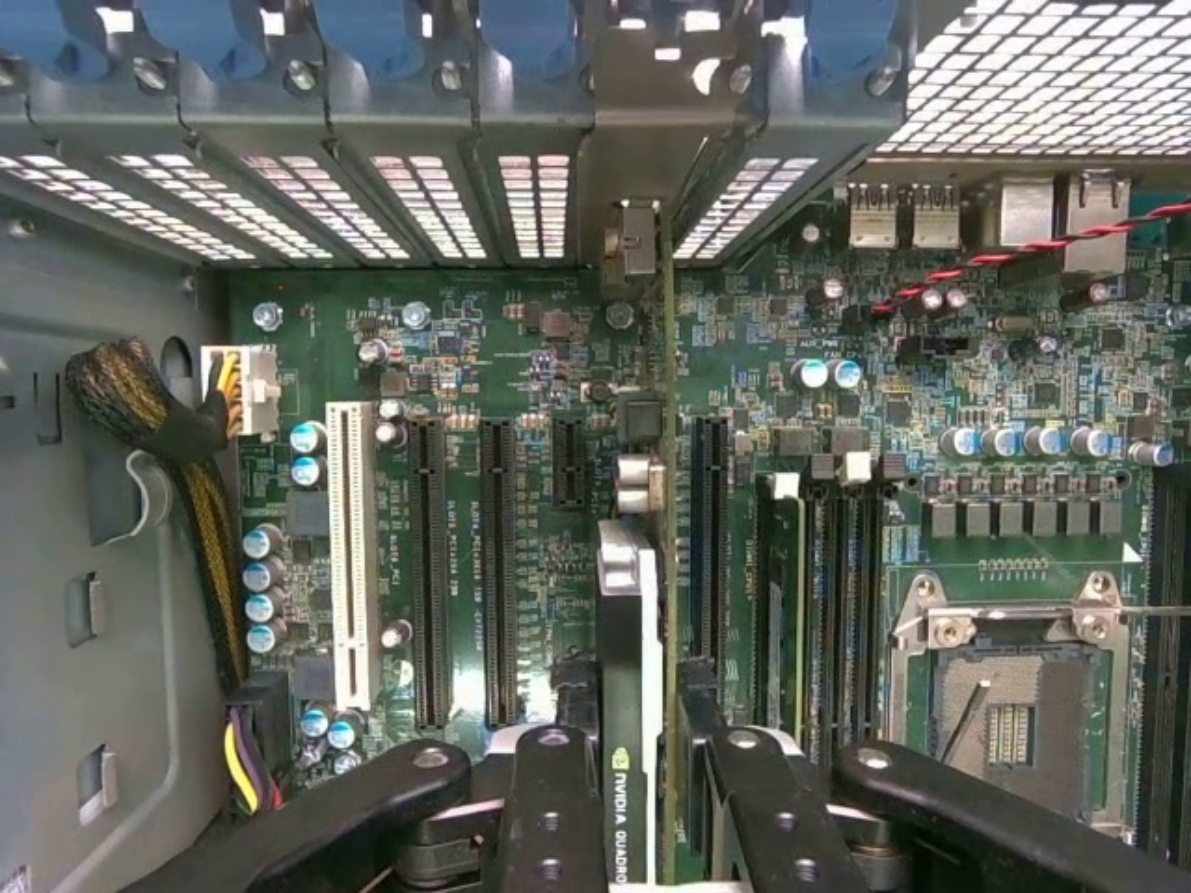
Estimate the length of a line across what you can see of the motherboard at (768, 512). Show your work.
Real size ≈ 27.3 cm
Edges: (241, 481), (1148, 535)
Apparent size = √((1148 - 241)² + (535 - 481)²) = 909 px
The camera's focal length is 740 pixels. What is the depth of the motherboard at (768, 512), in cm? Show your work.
Depth = focal length × real size / apparent size = 740 × 27.3 / 909 = 22.2 cm
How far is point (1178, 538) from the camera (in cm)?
22.1
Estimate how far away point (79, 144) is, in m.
0.106
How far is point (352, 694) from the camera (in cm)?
20.2
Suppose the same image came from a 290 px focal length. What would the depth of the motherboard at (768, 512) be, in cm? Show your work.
Depth = focal length × real size / apparent size = 290 × 27.3 / 909 = 8.7 cm
